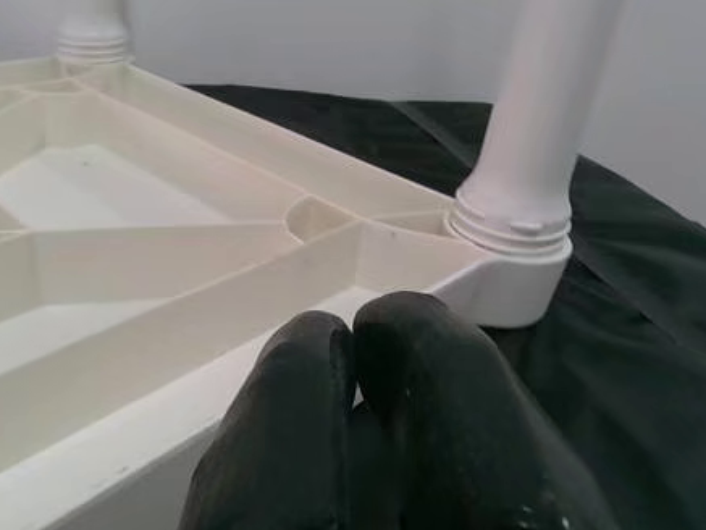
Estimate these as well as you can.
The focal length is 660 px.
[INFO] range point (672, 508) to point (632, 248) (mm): 180
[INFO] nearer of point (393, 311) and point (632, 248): point (393, 311)
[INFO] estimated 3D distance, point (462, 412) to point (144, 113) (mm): 306
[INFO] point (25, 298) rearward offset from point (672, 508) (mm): 38
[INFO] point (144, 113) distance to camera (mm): 332
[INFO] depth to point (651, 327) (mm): 267
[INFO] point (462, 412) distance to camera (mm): 67
